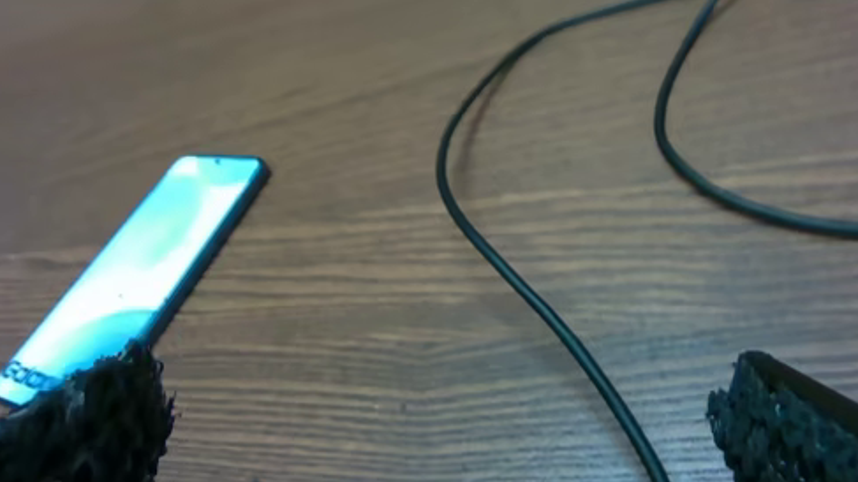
Question: Tell me whether the jaws would still fall short of the phone once pushed 9 cm along their axis. Reply YES or NO.
Answer: YES.

Question: left or right for the phone
Answer: Left.

